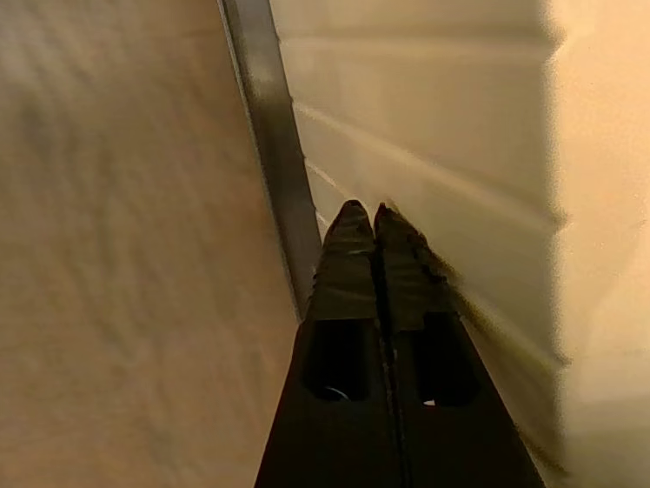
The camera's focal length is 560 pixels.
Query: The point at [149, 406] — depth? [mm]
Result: 536 millimetres
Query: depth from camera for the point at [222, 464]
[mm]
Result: 576 millimetres
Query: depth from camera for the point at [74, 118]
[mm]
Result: 448 millimetres
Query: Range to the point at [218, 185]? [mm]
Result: 496 millimetres
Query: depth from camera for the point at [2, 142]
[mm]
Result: 435 millimetres
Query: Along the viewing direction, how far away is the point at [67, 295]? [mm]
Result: 482 millimetres
